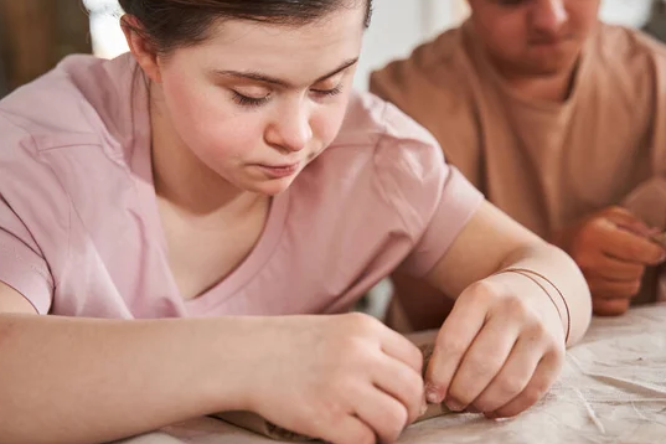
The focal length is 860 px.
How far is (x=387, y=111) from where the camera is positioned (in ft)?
3.39

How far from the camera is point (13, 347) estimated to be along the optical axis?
69cm

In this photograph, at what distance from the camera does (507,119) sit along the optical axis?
4.63 feet

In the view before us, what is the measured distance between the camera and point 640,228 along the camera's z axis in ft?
3.80

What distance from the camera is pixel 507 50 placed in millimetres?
1332

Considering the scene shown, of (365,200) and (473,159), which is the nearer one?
(365,200)

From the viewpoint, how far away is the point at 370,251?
3.29 feet

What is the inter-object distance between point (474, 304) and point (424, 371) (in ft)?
0.24

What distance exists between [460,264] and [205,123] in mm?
367

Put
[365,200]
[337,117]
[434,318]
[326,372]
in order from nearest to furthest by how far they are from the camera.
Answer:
[326,372], [337,117], [365,200], [434,318]

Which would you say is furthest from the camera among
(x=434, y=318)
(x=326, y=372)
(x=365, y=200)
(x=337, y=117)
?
(x=434, y=318)

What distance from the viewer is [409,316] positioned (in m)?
1.45

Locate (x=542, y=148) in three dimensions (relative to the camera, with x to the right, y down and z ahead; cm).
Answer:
(34, -12, 138)

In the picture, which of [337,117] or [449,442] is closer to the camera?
[449,442]

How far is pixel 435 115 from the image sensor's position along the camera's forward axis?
1.38m

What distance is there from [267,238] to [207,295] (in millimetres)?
98

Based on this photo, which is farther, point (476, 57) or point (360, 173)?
point (476, 57)

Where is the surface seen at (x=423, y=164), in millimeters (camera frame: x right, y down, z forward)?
(105, -67, 998)

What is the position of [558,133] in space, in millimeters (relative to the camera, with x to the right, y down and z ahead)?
(363, -142, 1378)

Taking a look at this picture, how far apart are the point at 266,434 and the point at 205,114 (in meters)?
0.30

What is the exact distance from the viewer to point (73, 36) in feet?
11.6

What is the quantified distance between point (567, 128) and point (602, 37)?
0.18 meters

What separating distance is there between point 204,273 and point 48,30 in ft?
9.32
